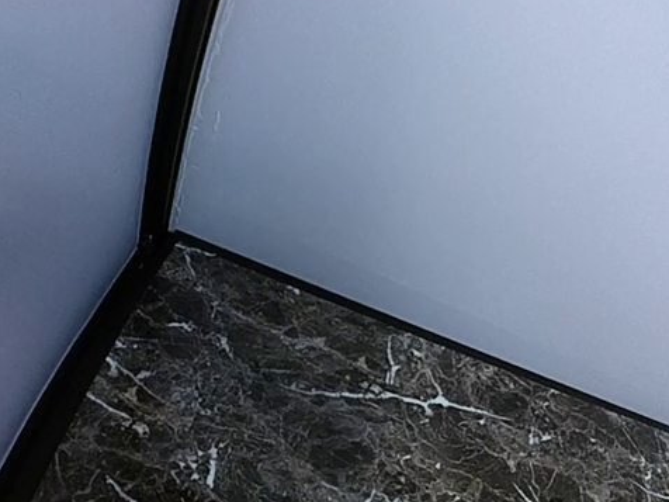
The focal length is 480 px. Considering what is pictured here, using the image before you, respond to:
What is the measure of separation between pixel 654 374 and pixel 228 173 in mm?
678

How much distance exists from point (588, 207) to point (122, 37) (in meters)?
0.480

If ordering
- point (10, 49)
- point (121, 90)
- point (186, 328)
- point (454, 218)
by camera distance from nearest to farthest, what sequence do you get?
point (10, 49)
point (121, 90)
point (186, 328)
point (454, 218)

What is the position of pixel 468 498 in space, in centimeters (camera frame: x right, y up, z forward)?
(14.3, -25.7, 44.6)

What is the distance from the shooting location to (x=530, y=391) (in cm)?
59.5

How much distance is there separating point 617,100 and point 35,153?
0.495m

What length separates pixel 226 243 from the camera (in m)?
0.590

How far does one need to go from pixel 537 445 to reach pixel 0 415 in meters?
0.578

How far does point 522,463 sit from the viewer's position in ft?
1.649

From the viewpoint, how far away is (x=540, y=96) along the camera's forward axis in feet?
1.382

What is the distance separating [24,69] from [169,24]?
0.211 m

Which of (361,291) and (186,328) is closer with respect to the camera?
(186,328)

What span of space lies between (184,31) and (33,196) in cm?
22.6

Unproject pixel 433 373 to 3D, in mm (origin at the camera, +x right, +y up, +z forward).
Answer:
(119, -145, 557)

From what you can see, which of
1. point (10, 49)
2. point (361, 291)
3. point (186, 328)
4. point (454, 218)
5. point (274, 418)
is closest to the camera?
point (10, 49)

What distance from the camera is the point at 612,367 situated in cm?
62.1

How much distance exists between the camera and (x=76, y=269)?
1.271 ft

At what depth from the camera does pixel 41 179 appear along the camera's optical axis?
27.7 centimetres

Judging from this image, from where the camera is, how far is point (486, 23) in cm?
39.0

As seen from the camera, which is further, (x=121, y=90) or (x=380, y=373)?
(x=380, y=373)

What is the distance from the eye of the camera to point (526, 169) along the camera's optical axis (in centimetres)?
47.0

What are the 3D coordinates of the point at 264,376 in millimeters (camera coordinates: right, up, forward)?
(-70, -126, 471)

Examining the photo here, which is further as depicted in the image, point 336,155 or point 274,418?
point 336,155
